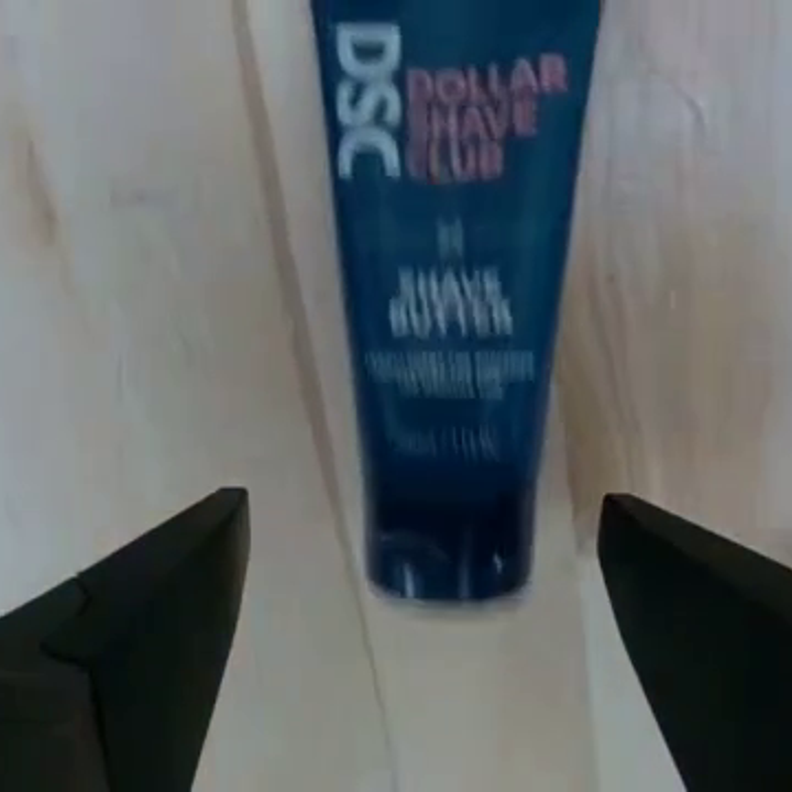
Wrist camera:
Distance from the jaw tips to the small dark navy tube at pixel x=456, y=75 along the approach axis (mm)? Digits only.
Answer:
22
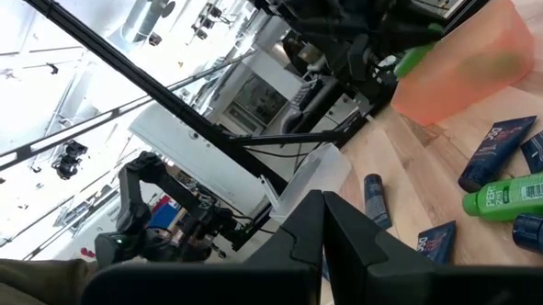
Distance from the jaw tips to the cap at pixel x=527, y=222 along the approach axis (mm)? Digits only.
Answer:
95
